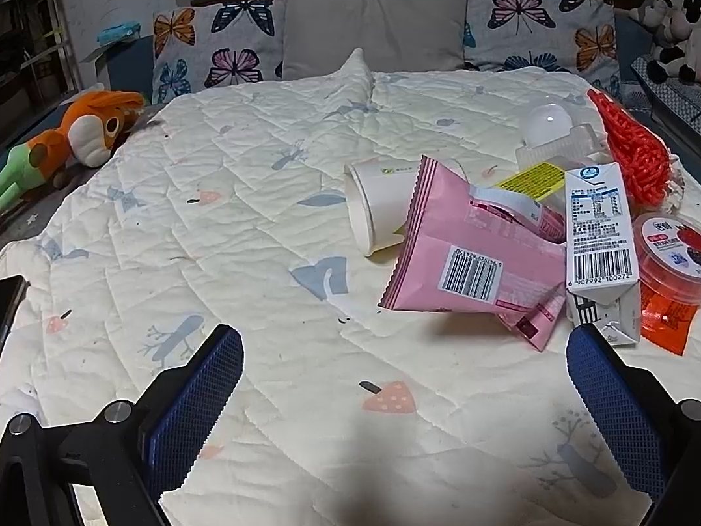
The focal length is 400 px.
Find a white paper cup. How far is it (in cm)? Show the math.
Location: (378, 187)
Edges: (378, 249), (382, 160)
Span in the image = sqrt((382 - 378)**2 + (249 - 160)**2) = 89 px
Physical span ~ 6.6 cm
Depth = focal length * physical span / span in the image = 400 * 6.6 / 89 = 29.7 cm
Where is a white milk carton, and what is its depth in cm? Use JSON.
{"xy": [603, 276], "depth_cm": 18.9}
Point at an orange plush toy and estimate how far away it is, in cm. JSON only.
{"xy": [96, 120], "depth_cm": 44.9}
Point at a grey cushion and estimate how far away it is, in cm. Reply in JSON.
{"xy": [407, 26], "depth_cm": 113.8}
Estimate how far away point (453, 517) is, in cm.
15.3
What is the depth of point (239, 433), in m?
0.190
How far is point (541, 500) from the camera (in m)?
0.155
